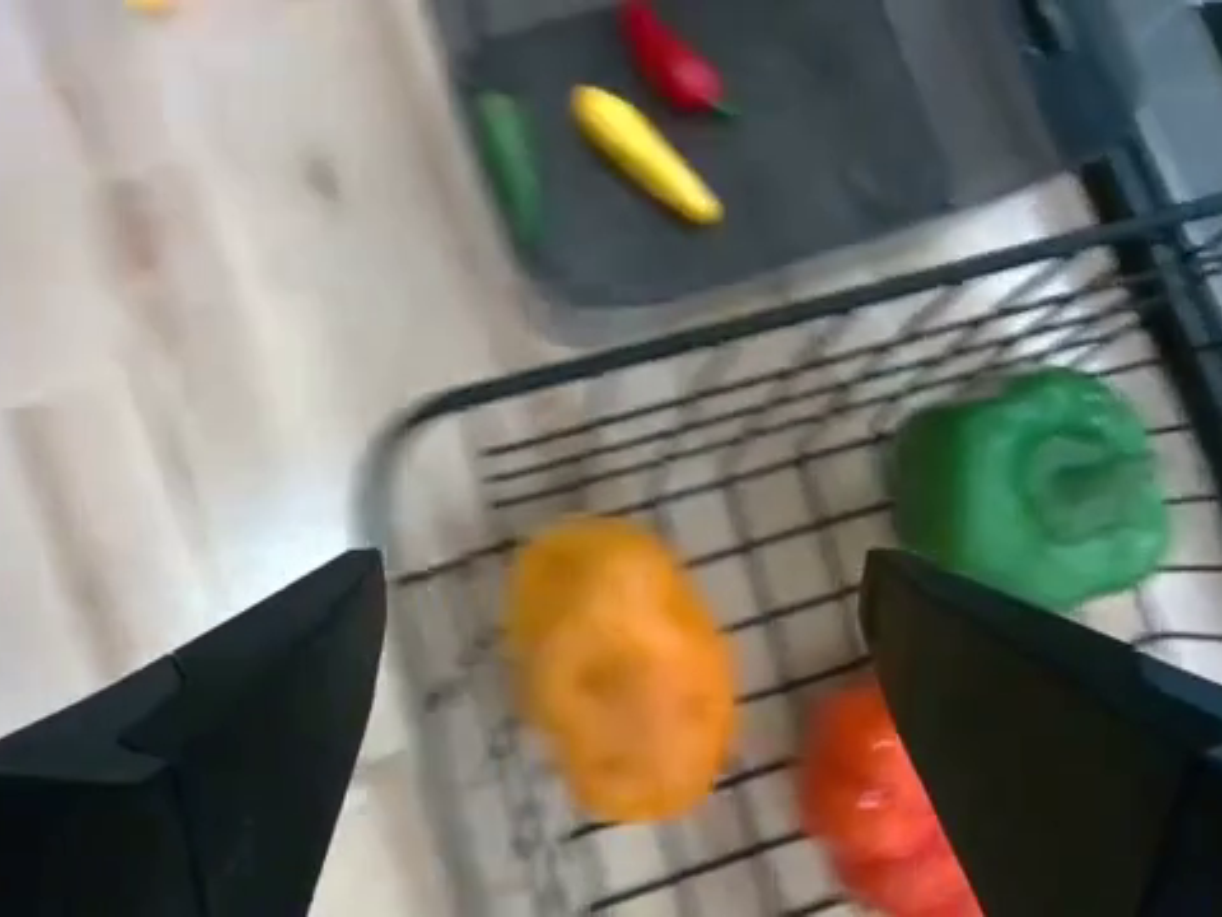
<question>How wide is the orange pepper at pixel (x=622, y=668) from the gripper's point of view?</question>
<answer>6.0 centimetres</answer>
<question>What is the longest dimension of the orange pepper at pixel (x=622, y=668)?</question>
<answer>9.0 centimetres</answer>
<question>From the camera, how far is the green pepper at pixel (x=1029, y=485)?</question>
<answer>23.2 centimetres</answer>
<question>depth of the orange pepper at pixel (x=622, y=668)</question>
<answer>22.8 centimetres</answer>
